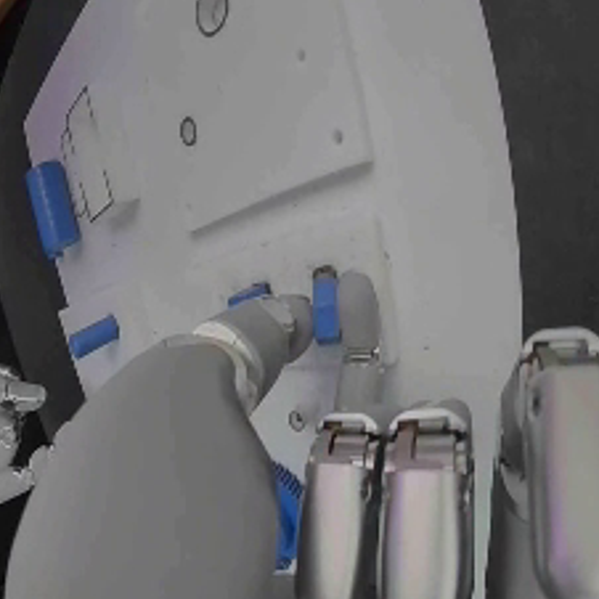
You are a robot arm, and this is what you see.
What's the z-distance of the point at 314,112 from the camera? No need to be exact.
About 139mm from the camera.
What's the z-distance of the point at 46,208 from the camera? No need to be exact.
About 252mm from the camera.
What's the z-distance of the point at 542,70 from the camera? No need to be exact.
About 104mm from the camera.
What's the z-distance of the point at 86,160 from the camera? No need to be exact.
About 218mm from the camera.
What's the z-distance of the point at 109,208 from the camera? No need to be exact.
About 211mm from the camera.
